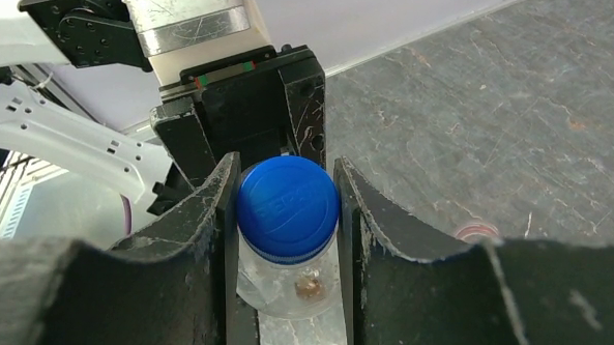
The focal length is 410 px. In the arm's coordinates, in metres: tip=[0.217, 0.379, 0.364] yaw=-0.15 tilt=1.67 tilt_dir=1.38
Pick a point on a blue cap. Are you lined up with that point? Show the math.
Blue cap: pixel (289, 197)
Going straight down, the gripper lands: below the image
Gap right in the image ≈ 0.006 m
Gap up in the image ≈ -0.026 m (measured in the arm's xy plane; from this camera angle, the point appears above the landing spot)
Image right, in the arm's axes = (cos(yaw), sin(yaw)) = (cos(-0.15), sin(-0.15)) = (0.989, -0.149)
Image up, in the arm's axes = (-sin(yaw), cos(yaw)) = (0.149, 0.989)
Move = gap right × image right + gap up × image up = 0.006 × (0.989, -0.149) + (-0.026) × (0.149, 0.989) = (0.002, -0.027) m
Target = tip + move = (0.217, 0.379) + (0.002, -0.027) = (0.219, 0.352) m
Distance to move = √(0.002² + (-0.027)²) = 0.027 m
Lined up (within 0.02 m)? 0.027 ≥ 0.02, so no
